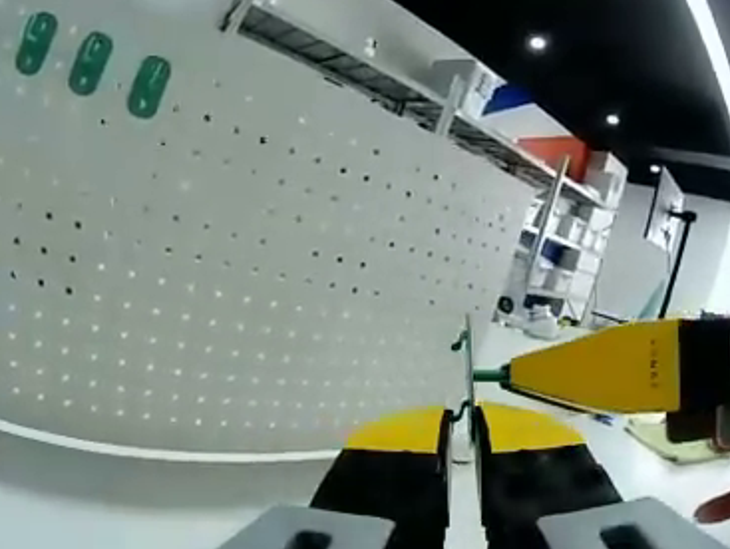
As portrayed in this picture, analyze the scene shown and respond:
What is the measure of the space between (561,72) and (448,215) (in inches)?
156.93

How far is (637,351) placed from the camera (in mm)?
96

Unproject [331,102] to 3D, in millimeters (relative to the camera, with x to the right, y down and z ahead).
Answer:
(-32, -142, 332)

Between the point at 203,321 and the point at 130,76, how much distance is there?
199 mm

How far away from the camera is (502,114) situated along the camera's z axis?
3.690 meters

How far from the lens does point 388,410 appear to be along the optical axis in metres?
0.484

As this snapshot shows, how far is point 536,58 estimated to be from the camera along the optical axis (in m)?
3.367

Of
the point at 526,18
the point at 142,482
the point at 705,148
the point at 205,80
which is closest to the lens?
the point at 205,80

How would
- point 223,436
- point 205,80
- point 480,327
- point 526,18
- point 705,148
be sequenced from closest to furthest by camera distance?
point 205,80 → point 223,436 → point 480,327 → point 526,18 → point 705,148

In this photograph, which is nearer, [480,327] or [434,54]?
[480,327]

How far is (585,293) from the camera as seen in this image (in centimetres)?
457.9

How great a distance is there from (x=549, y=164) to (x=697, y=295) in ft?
8.661

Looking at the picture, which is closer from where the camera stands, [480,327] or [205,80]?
[205,80]

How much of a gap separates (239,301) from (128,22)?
0.238 metres

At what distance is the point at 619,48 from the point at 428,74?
5.520 feet

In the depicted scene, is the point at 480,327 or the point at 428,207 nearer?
the point at 428,207

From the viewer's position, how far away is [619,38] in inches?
99.57

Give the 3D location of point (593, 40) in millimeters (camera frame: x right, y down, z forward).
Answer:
(1855, -1934, 2724)

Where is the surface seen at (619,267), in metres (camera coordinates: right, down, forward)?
(3.176, -0.003, 4.616)

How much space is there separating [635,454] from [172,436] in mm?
709

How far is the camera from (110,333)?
0.297 m

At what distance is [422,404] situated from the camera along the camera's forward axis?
514mm

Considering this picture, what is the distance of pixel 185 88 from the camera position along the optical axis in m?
0.270
